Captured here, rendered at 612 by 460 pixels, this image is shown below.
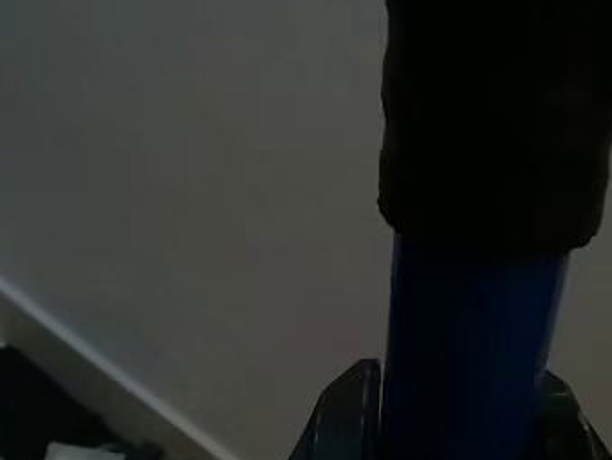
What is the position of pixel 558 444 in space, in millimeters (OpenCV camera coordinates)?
(27, 23, 77)

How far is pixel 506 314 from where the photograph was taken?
0.07 metres

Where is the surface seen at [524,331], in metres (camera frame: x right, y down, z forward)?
(0.020, 0.009, 0.067)

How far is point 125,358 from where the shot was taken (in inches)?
41.71

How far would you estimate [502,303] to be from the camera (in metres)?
0.07

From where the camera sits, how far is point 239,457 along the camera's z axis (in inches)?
39.13

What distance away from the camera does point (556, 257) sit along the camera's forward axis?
0.211 feet

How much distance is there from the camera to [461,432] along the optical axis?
0.07m

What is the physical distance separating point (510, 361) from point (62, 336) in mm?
1106

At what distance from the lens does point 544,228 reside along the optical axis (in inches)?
2.43

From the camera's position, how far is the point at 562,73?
0.190 ft

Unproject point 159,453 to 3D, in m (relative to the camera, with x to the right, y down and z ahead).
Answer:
(-0.194, 0.301, 1.002)

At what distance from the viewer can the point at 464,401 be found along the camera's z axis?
0.236 ft
